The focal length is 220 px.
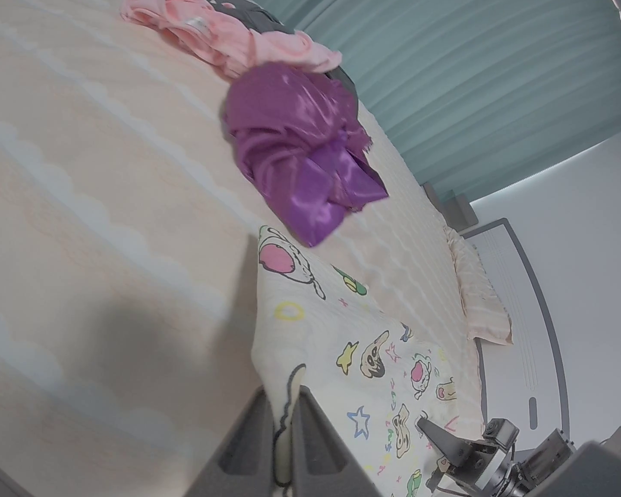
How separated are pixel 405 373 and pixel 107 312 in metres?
0.234

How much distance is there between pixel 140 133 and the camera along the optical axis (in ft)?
0.411

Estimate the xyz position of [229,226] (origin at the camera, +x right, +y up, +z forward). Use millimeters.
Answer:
(-57, 16, 155)

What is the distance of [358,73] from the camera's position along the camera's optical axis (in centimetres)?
115.4

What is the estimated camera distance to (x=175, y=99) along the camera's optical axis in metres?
0.163

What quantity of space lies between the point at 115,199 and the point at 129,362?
0.091 metres

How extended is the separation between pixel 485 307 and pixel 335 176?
1129 millimetres

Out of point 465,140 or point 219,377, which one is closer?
point 219,377

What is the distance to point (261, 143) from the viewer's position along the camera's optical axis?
0.176 metres

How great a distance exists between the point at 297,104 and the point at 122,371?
22.7 centimetres

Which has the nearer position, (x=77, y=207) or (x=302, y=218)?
(x=77, y=207)

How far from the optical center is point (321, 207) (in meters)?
0.200

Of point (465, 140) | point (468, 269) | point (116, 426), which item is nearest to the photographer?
point (116, 426)

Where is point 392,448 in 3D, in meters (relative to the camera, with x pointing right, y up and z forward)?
(0.072, -0.157, 0.134)

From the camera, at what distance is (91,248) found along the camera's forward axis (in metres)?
0.081

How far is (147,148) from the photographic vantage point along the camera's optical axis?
12.6 cm

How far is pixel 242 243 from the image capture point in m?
0.157

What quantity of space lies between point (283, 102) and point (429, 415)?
349 millimetres

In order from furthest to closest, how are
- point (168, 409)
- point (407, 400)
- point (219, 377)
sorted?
point (407, 400)
point (219, 377)
point (168, 409)

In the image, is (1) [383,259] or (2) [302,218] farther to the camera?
(1) [383,259]

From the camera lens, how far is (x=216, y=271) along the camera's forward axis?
0.434ft

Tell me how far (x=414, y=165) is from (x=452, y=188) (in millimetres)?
406

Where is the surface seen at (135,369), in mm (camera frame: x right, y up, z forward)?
(-81, -56, 76)
